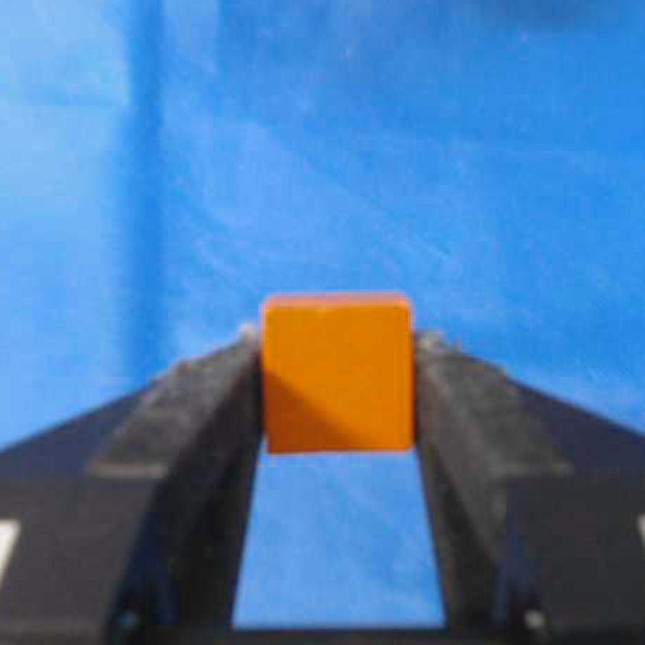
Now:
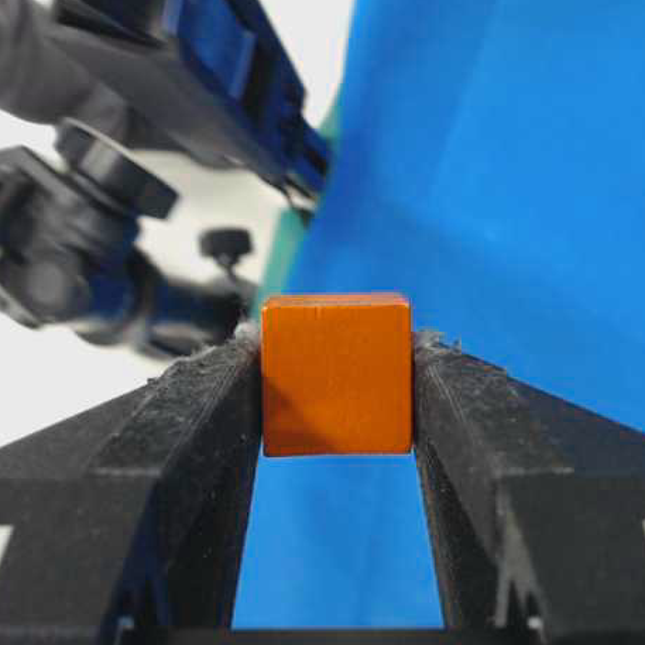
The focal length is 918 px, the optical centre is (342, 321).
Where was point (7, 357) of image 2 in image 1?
out of view
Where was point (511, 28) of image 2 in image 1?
out of view
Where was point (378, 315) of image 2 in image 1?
moved
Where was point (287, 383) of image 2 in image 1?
moved
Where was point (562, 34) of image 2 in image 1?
out of view
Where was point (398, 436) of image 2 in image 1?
moved
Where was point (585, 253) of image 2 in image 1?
out of view
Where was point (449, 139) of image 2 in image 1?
out of view
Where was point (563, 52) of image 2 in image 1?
out of view
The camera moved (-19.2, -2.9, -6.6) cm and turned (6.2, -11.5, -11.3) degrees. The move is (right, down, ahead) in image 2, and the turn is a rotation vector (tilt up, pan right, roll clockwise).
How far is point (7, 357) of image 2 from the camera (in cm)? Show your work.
Same point in image 1: out of view, so can't triangulate
Estimated depth ≈ 87.7 cm
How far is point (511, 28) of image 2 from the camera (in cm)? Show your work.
Same point in image 1: out of view, so can't triangulate
Estimated depth ≈ 40.7 cm
